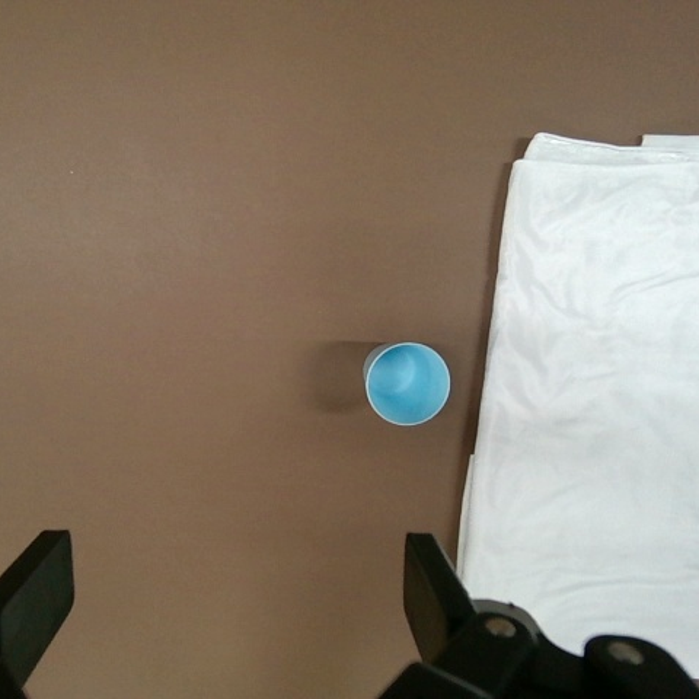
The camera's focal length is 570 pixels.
**Moving the cloth at (597, 524) away from the photo's centre by pushing: which side is the pusher on, left or right?**
left

**Which side should I shove the cloth at (597, 524) from, left or right, so it slides out of the frame across the more distant side edge?**
right

